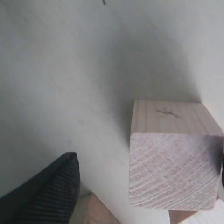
**Question:** Report the horizontal and vertical correction that brings the gripper in line with the small cube at (x=175, y=158). (in millimetres) Number only. Positive means right and up.
**Answer:** [14, 4]

